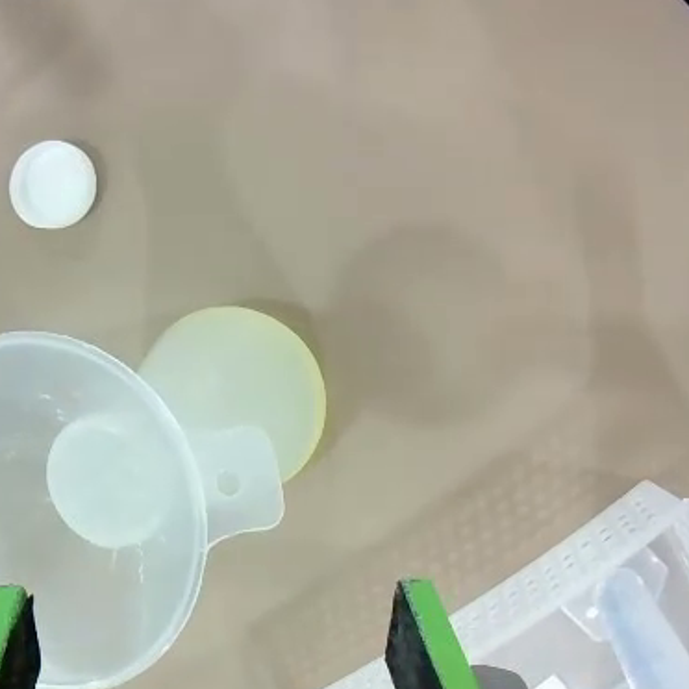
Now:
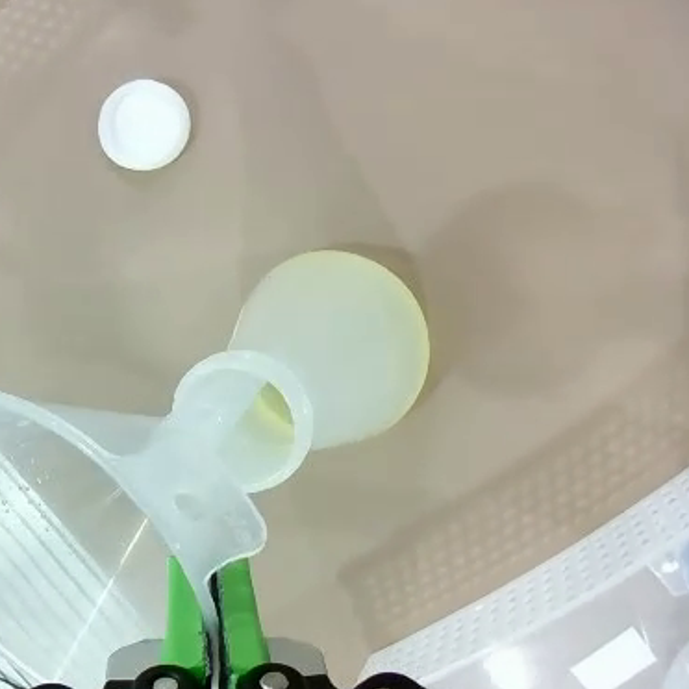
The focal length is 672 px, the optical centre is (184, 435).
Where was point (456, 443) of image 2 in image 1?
[359, 495]
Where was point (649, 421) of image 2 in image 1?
[558, 466]
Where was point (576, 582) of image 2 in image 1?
[482, 630]
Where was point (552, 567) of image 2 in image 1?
[462, 617]
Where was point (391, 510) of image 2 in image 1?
[297, 563]
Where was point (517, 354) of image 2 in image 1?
[417, 404]
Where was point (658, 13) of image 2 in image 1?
[561, 54]
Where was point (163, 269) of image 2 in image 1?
[71, 327]
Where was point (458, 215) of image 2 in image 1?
[354, 267]
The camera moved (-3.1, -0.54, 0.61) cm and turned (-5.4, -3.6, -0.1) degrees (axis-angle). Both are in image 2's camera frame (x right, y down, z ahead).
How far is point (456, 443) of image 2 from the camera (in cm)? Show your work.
Same point in image 1: (359, 495)
Lens distortion: too large to triangulate
Depth ≈ 35.2 cm
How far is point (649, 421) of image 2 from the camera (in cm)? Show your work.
Same point in image 1: (558, 466)
Lens distortion: too large to triangulate
Depth ≈ 30.4 cm
